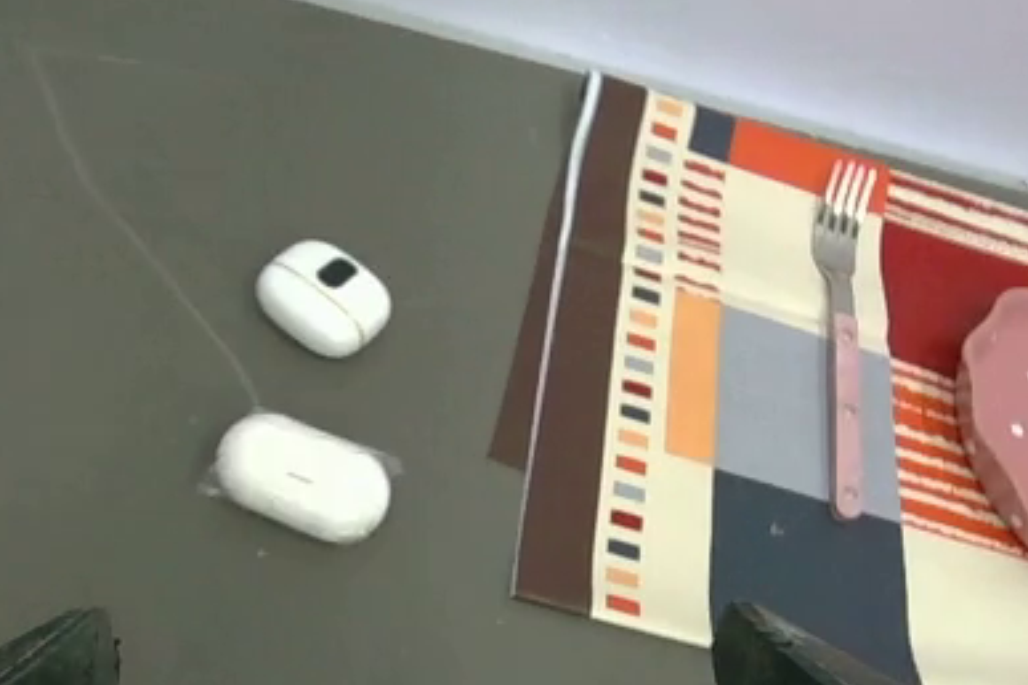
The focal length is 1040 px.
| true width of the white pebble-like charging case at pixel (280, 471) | 1.5 inches |
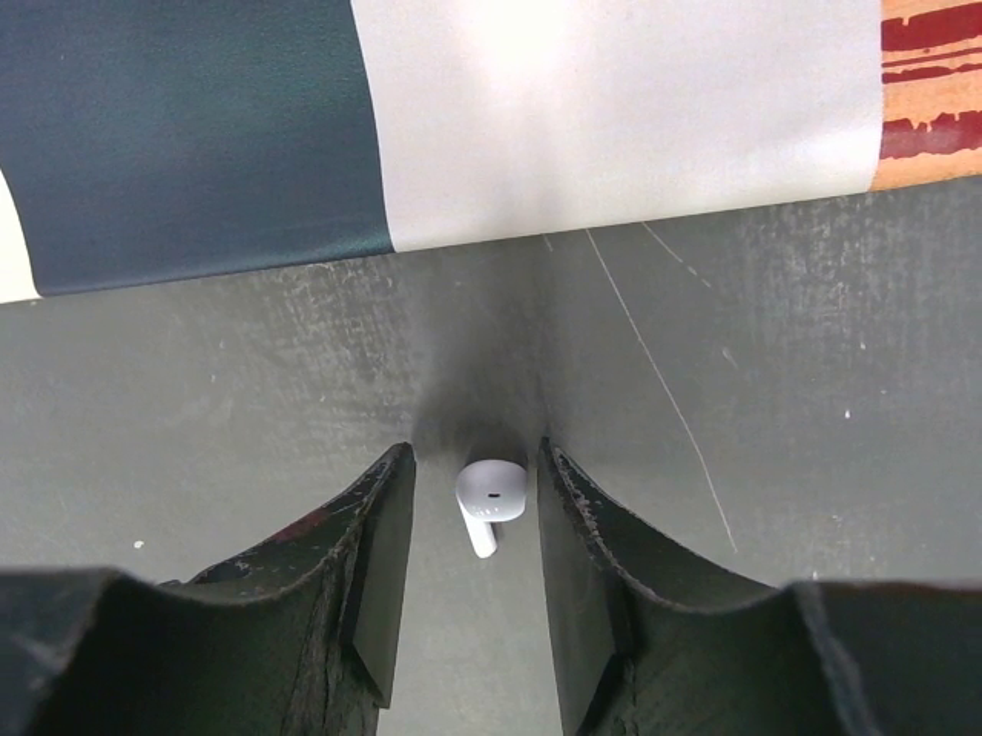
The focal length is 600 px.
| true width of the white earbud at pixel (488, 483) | 0.6 inches |
